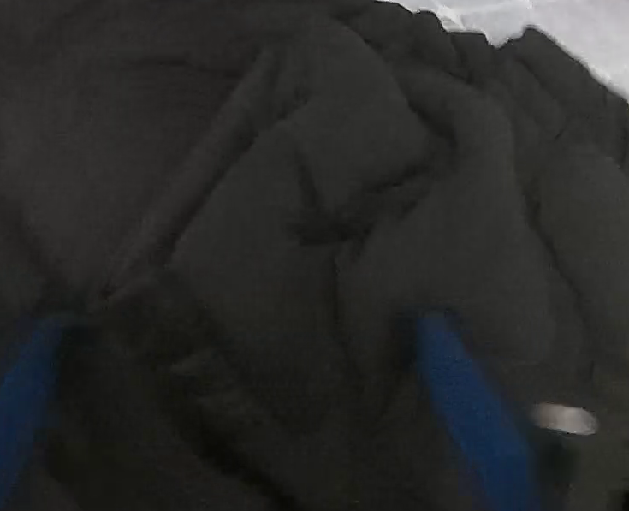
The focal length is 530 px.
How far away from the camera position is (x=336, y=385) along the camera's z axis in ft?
0.368

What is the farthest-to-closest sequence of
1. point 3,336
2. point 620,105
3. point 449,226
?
point 620,105 → point 449,226 → point 3,336

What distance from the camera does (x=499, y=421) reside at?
8.3cm

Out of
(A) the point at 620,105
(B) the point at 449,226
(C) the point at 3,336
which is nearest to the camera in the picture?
(C) the point at 3,336

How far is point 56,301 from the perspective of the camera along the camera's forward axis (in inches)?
4.01

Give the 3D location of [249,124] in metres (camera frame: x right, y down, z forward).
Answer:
(-0.017, -0.034, 0.133)

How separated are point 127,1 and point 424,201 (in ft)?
0.370

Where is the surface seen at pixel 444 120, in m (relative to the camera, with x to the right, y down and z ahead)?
(0.039, -0.038, 0.148)

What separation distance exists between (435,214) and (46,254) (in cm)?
9.3

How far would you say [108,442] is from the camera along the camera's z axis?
94mm

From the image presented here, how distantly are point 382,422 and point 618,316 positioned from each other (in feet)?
0.247

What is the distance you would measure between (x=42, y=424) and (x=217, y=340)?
0.040 m

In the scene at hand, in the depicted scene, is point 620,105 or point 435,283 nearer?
point 435,283

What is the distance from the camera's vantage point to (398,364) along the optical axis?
0.379ft

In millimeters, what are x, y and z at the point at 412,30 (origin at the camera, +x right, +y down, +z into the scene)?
(40, -85, 189)

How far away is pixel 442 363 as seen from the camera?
0.103m

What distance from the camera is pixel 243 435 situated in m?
0.104

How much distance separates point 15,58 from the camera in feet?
0.417

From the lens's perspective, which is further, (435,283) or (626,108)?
(626,108)

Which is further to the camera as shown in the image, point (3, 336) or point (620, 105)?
point (620, 105)

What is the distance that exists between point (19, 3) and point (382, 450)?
0.546 feet

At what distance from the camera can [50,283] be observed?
0.103 metres
